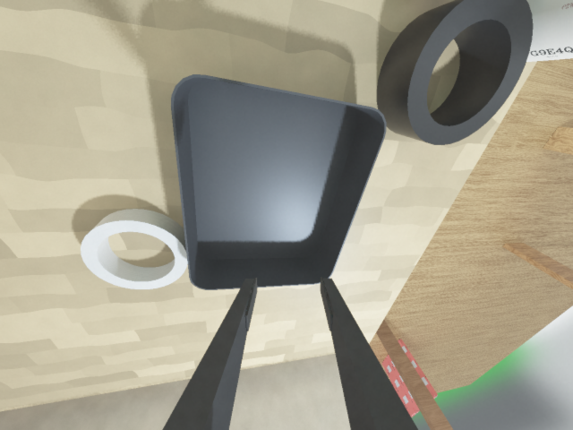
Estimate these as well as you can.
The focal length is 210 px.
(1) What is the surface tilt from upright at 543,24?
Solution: 0 deg
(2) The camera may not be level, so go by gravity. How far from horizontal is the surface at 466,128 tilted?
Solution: 0 deg
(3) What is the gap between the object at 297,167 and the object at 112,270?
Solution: 7 millimeters
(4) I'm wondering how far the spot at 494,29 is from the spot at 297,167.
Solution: 199 millimeters
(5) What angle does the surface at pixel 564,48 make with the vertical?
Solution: 0 deg
